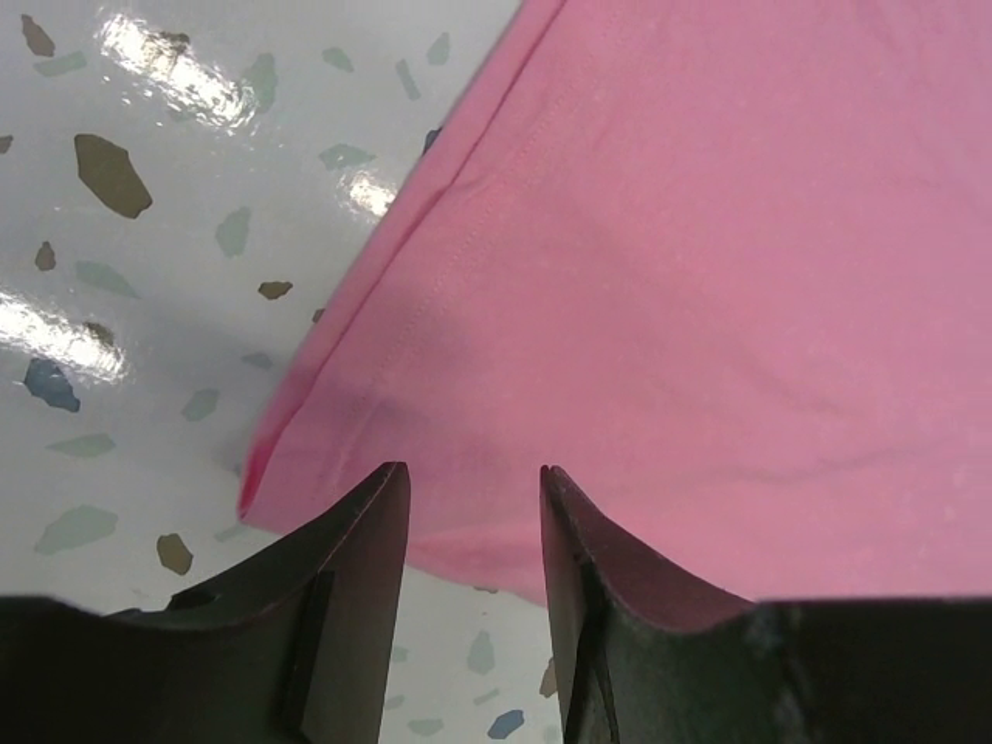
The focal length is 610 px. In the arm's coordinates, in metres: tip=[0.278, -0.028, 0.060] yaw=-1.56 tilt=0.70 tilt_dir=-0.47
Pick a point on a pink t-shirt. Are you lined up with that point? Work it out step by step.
Pink t-shirt: pixel (679, 264)
Spot straight below the gripper: (420, 418)
Offset right in the image ≈ 0.098 m
Offset up in the image ≈ 0.048 m
Image right, in the arm's axes = (cos(yaw), sin(yaw)) = (cos(-1.56), sin(-1.56)) = (0.011, -1.000)
Image up, in the arm's axes = (-sin(yaw), cos(yaw)) = (1.000, 0.011)
Move = offset right × image right + offset up × image up = 0.098 × (0.011, -1.000) + 0.048 × (1.000, 0.011) = (0.049, -0.097) m
New position = tip + move = (0.278, -0.028) + (0.049, -0.097) = (0.327, -0.125) m
Length of the move = √(0.049² + (-0.097)²) = 0.109 m
Lined up (within 0.02 m)? 0.109 ≥ 0.02, so no
